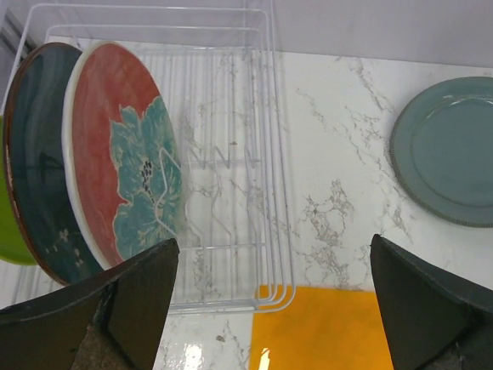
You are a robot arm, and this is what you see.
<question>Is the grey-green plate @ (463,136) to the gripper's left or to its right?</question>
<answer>Right, that's it.</answer>
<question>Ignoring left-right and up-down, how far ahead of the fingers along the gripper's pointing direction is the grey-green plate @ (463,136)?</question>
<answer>Approximately 11.8 inches.</answer>
